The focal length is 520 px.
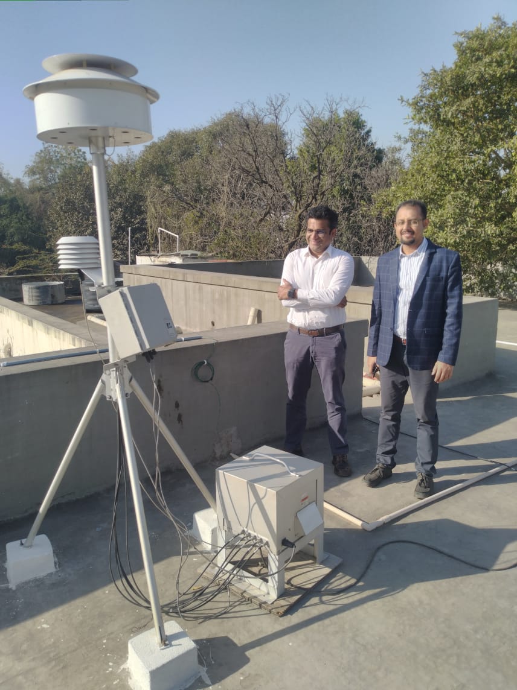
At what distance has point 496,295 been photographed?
1203 centimetres

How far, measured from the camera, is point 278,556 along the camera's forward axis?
2.27 m

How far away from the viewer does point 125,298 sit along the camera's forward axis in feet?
6.65

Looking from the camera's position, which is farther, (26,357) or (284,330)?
(284,330)

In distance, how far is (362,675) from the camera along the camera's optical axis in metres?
1.89

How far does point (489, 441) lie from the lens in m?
4.12

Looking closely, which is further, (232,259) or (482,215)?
(232,259)

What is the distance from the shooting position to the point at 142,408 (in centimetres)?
331

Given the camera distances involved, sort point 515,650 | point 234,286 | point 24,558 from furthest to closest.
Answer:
1. point 234,286
2. point 24,558
3. point 515,650

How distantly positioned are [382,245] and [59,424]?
1568 centimetres

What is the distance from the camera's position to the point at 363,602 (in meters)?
2.29

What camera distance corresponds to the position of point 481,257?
10.6 metres

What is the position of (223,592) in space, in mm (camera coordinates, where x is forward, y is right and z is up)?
(2383, -158, -1126)

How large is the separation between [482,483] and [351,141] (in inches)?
593

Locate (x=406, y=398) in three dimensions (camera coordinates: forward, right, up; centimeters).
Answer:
(522, 148, -53)

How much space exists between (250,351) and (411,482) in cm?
141

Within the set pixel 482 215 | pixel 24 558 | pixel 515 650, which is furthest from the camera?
pixel 482 215

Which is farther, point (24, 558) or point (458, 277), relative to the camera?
point (458, 277)

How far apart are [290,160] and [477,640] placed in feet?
49.4

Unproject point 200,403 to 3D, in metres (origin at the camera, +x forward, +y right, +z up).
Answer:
(3.57, -0.40, -0.40)

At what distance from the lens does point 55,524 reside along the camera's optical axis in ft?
9.44

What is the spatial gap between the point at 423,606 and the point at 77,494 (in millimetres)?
2004

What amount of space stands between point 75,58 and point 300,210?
13.4 metres
